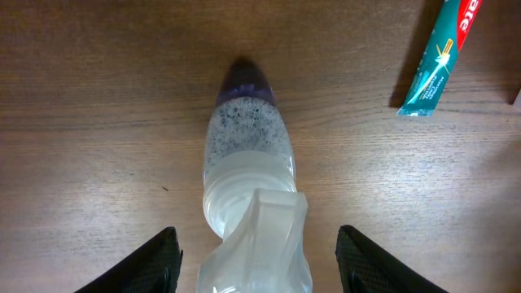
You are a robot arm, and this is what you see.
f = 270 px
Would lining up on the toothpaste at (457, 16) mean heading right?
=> yep
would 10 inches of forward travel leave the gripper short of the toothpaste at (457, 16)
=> nope
